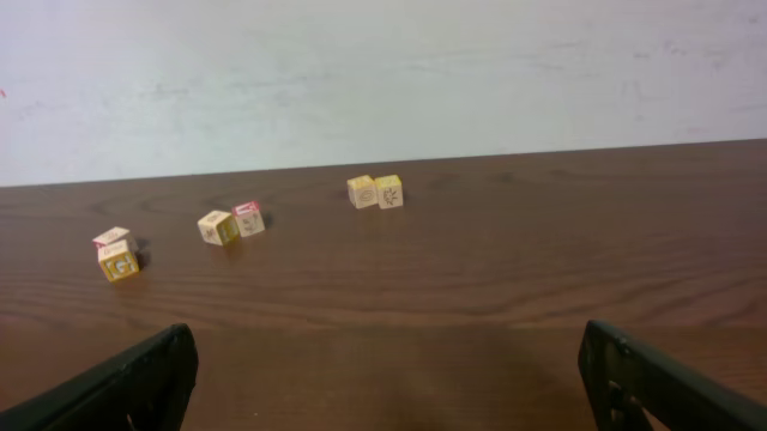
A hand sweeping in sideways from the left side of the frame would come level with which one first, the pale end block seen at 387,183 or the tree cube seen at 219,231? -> the tree cube
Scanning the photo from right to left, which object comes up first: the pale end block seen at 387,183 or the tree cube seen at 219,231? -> the pale end block
